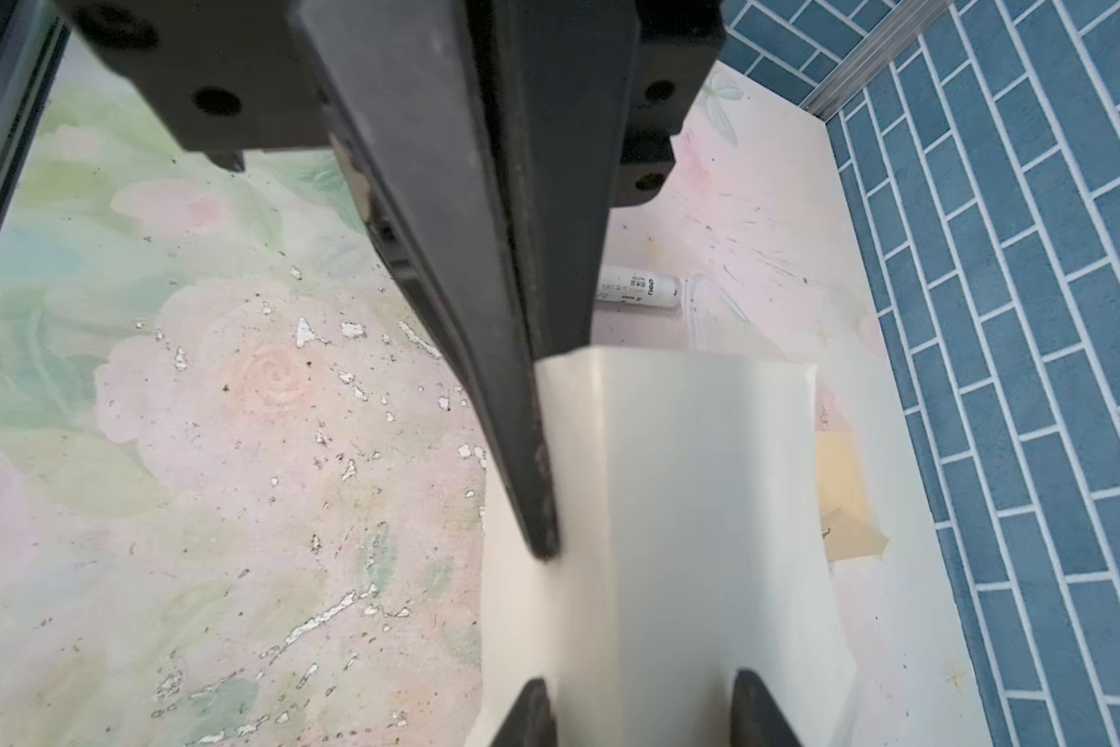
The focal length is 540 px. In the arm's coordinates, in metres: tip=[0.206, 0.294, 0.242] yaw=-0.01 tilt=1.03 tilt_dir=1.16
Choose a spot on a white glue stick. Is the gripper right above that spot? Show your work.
White glue stick: pixel (646, 281)
Where the gripper would land: (629, 703)
Offset right in the image ≈ 0.147 m
Offset up in the image ≈ 0.261 m
Image right, in the arm's axes = (cos(yaw), sin(yaw)) = (cos(-0.01), sin(-0.01)) = (1.000, -0.010)
Image up, in the arm's axes = (-sin(yaw), cos(yaw)) = (0.010, 1.000)
Move = offset right × image right + offset up × image up = 0.147 × (1.000, -0.010) + 0.261 × (0.010, 1.000) = (0.150, 0.260) m
Target = tip + move = (0.206, 0.294) + (0.150, 0.260) = (0.356, 0.554) m
Length of the move = √(0.150² + 0.260²) = 0.300 m
Lined up (within 0.02 m)? 0.300 ≥ 0.02, so no
